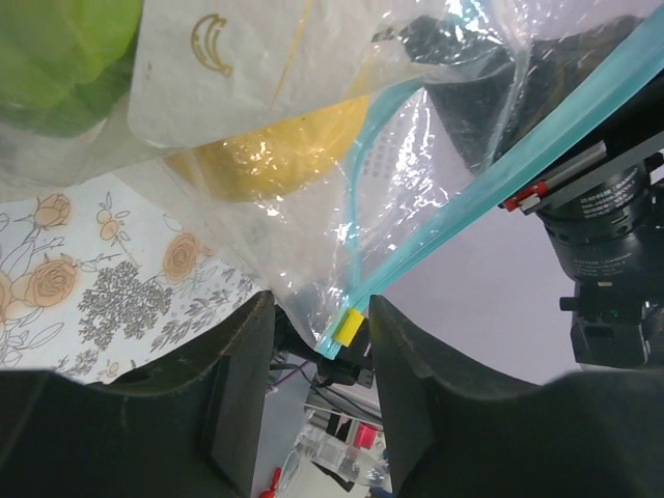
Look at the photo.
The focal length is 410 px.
**Tell me the distance from the viewpoint to pixel 413,429. [cm]**
7.1 centimetres

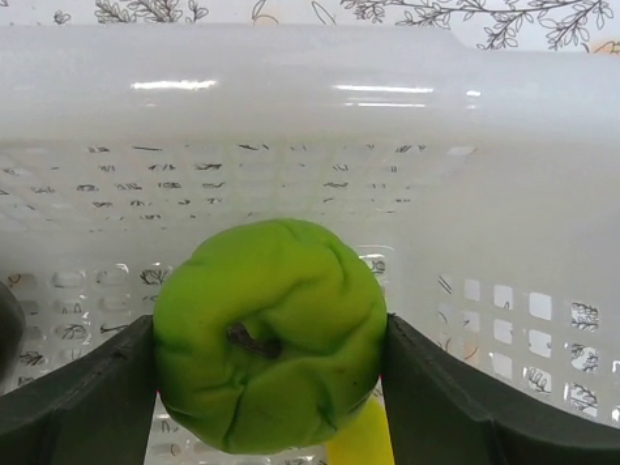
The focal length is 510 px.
**Tell me the distance from the viewpoint to pixel 492,58. [cm]**
9.3 centimetres

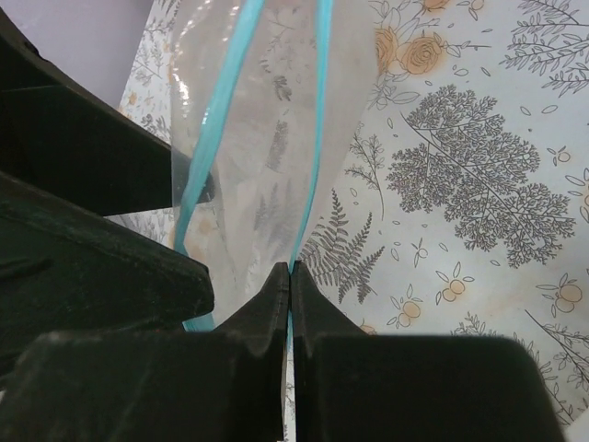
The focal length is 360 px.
**Tell me the distance from the viewpoint to pixel 539,214. [cm]**
21.1 centimetres

